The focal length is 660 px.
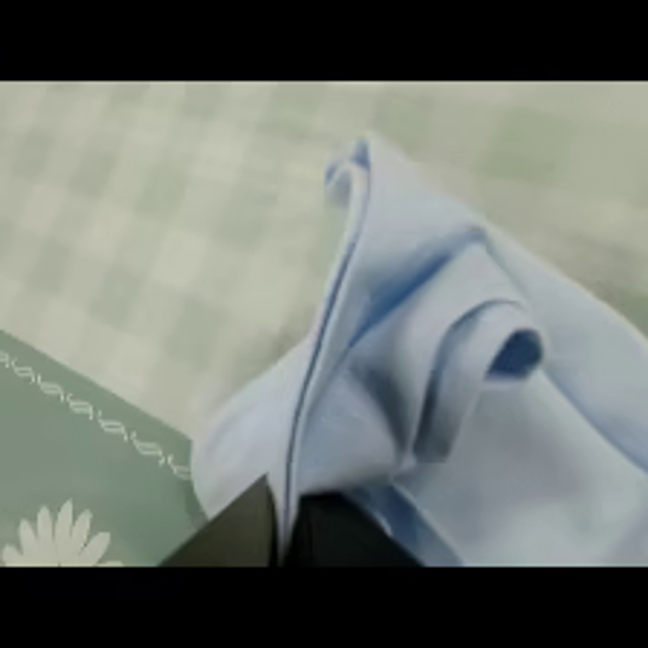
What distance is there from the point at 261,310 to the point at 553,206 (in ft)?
0.562

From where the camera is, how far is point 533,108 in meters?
0.348

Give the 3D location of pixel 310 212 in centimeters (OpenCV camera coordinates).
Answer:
(1.8, -9.0, 40.3)

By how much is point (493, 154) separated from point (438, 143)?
0.110 feet

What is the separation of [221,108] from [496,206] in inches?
8.75

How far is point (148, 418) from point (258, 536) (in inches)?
11.70

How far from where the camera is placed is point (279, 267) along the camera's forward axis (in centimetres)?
40.5

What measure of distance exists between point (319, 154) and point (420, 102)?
0.066 metres

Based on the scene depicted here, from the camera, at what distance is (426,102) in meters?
0.383

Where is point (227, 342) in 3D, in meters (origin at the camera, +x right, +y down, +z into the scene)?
(-0.034, -0.012, 0.413)

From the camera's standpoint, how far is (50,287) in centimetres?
51.3

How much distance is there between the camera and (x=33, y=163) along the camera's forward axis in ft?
1.861

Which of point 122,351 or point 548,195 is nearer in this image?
point 548,195

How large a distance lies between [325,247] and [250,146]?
0.340ft

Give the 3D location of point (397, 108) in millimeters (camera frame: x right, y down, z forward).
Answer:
(69, -150, 392)

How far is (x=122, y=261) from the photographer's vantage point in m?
0.477

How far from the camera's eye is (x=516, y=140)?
1.142 feet

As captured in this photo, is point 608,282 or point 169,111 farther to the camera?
point 169,111

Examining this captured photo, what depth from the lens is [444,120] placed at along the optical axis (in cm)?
37.4

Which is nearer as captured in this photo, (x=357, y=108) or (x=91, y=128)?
(x=357, y=108)

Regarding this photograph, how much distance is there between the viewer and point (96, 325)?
1.560ft
